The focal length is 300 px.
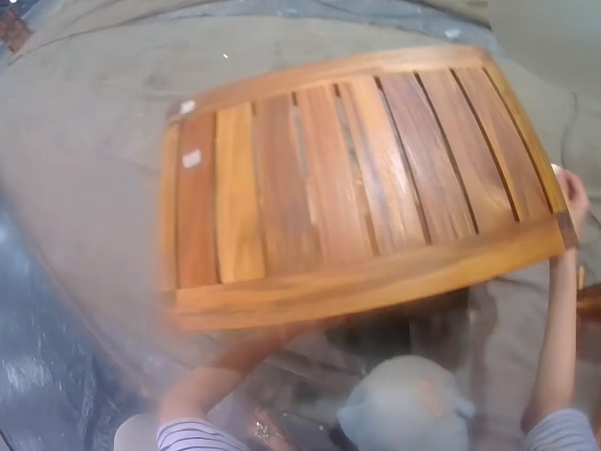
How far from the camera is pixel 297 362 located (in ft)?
2.167

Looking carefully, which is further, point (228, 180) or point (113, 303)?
point (113, 303)

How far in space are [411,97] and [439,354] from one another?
22.56 inches

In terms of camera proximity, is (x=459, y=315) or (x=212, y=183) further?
(x=459, y=315)

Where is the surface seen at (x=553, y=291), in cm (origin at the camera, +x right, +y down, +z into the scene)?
(33.7, 9.7, 29.5)

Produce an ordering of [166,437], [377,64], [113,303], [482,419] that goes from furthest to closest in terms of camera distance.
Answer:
[113,303], [482,419], [377,64], [166,437]

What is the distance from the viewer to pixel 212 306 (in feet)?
0.935

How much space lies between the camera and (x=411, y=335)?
24.99 inches

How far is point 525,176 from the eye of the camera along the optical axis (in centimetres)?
25.9

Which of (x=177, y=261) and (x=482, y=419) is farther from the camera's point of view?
(x=482, y=419)

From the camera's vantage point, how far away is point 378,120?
0.309 m

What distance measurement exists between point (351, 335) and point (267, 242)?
447 millimetres

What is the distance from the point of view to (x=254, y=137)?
330mm

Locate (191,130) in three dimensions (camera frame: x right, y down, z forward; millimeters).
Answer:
(-139, -117, 351)

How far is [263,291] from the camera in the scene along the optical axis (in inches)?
11.02

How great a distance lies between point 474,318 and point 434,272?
0.490 meters

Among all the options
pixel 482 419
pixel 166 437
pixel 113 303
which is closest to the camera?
pixel 166 437

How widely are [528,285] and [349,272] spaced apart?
0.603 m

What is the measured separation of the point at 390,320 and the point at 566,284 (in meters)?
0.413

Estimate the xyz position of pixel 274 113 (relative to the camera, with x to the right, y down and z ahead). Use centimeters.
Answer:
(-3.2, -12.9, 33.5)

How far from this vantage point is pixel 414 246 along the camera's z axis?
26.5 cm

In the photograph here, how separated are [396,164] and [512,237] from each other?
0.143m

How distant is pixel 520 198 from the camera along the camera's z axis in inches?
10.03
